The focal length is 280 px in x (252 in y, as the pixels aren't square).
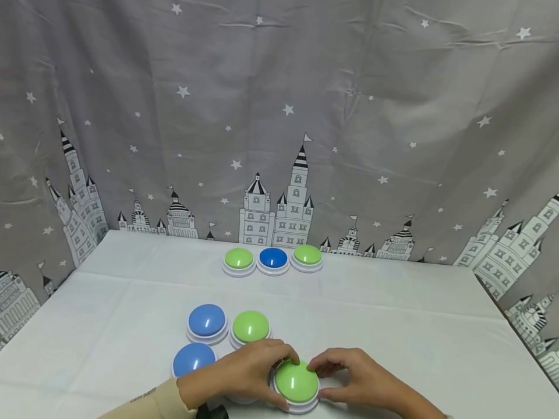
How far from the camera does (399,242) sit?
741mm

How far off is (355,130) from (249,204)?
0.312 m

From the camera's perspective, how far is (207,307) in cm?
58.2

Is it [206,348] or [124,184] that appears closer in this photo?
[206,348]

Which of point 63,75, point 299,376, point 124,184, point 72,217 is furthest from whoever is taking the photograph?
point 124,184

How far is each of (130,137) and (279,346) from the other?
1.862ft

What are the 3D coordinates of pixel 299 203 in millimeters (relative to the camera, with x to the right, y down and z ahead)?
(48, -17, 715)

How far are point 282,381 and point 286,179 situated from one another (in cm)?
44.9

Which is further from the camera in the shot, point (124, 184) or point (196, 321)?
point (124, 184)

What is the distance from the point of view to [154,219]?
75.0cm

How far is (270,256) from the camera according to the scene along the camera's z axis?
71.8 centimetres

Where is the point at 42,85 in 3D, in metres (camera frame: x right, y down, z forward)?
(-0.459, -0.268, 0.509)

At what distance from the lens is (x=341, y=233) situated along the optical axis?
0.750m

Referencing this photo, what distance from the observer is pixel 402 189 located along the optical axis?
2.095 feet

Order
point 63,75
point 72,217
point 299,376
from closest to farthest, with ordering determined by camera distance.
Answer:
point 299,376 → point 63,75 → point 72,217

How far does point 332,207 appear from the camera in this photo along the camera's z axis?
710 mm

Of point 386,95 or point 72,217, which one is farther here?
point 72,217

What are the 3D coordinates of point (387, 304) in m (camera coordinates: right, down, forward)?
(0.242, 0.238, 0.656)

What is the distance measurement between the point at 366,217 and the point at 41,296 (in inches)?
29.61

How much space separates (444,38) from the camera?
0.500 m

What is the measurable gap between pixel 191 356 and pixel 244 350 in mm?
108

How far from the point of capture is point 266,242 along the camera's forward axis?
0.785 metres

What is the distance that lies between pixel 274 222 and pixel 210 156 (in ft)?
0.829
